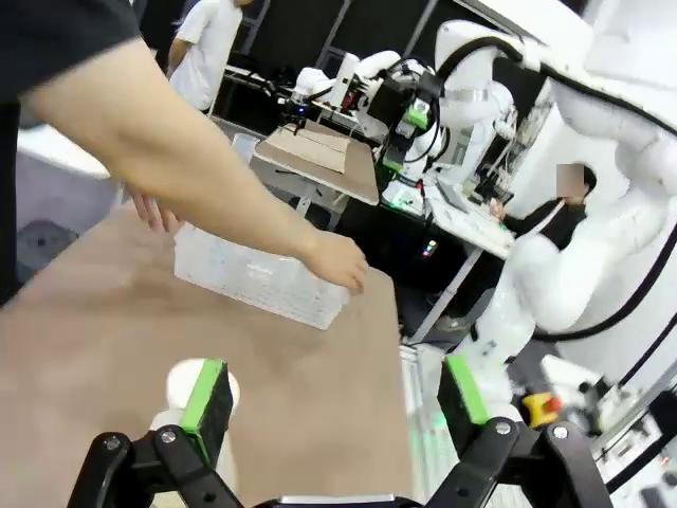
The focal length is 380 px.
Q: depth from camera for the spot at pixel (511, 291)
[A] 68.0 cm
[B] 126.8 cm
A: A
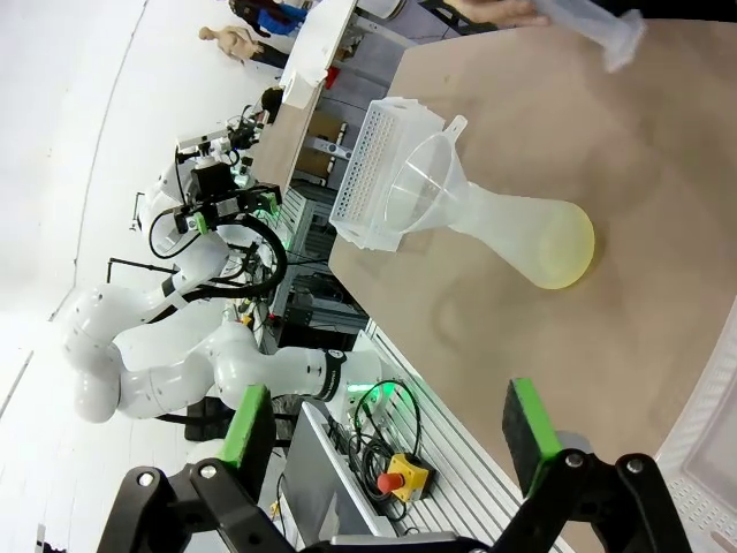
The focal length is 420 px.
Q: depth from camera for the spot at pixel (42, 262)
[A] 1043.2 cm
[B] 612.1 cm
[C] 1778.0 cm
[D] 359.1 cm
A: D
